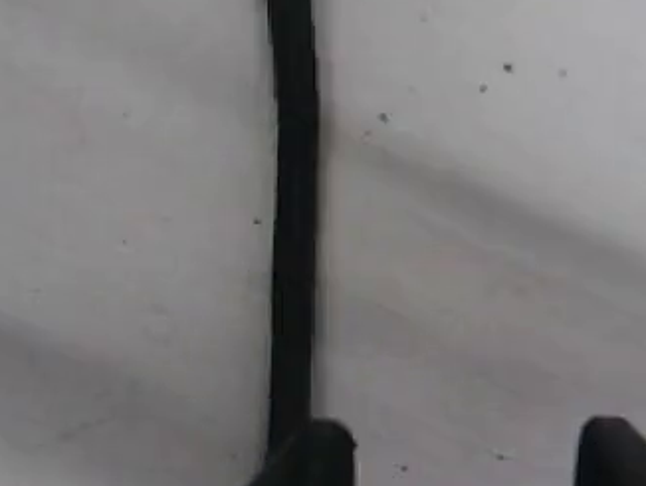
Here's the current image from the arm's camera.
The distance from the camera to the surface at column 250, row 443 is seven inches.
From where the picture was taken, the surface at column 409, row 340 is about seven inches away.
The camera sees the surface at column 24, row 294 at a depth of seven inches.
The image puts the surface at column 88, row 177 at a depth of six inches.
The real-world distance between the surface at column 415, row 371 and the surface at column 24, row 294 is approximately three inches.
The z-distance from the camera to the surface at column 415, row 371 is seven inches.
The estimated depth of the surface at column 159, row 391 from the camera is seven inches.
